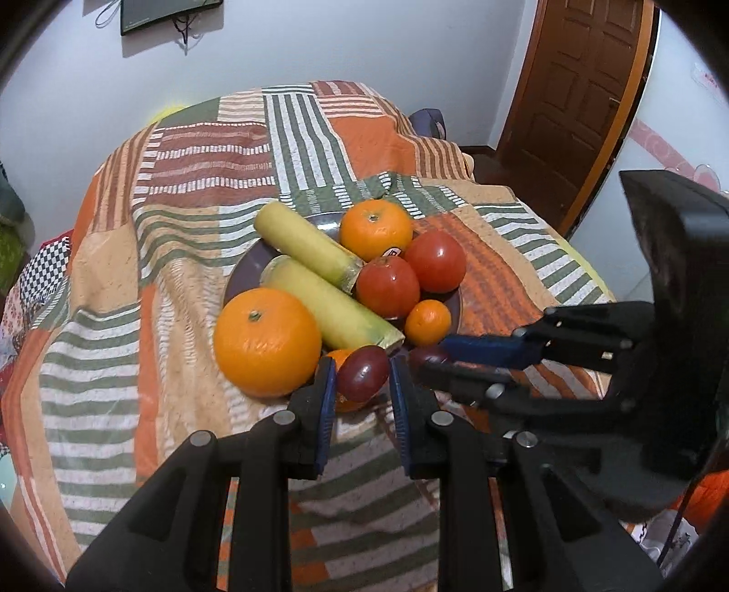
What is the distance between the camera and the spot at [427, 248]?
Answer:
Roughly 20.1 centimeters.
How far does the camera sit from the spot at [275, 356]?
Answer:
I'd estimate 13.9 centimeters.
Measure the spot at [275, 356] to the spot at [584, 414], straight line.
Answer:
roughly 14.4 centimeters
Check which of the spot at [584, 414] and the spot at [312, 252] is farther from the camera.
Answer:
Farther: the spot at [312, 252]
